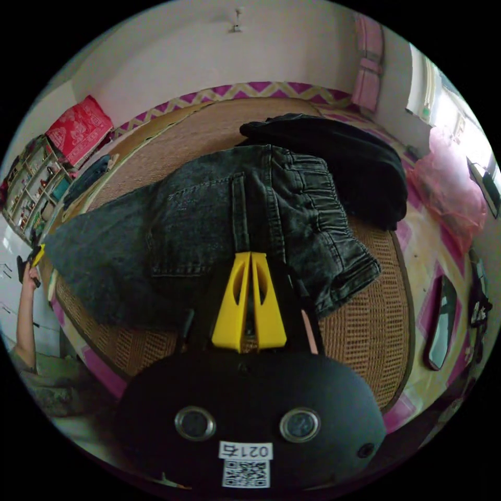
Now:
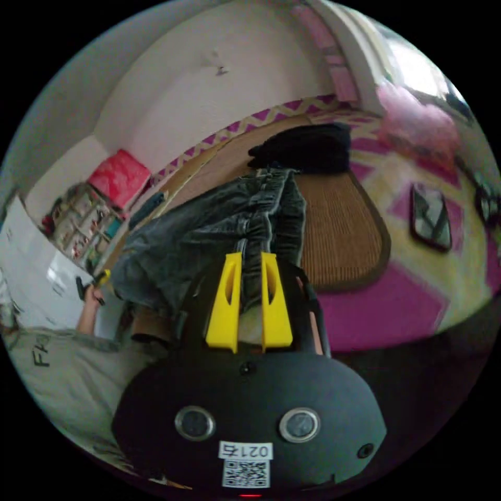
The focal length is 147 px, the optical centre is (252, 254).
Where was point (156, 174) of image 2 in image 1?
[117, 127]
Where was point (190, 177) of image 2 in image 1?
[147, 139]
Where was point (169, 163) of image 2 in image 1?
[135, 116]
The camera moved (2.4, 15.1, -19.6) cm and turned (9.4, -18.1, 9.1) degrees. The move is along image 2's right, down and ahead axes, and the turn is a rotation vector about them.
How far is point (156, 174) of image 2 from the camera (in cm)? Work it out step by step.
In image 1: (117, 127)
Lens distortion: too large to triangulate
Depth by eye ≈ 211.6 cm
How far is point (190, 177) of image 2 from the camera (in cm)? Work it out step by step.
In image 1: (147, 139)
Lens distortion: too large to triangulate
Depth by eye ≈ 100.9 cm
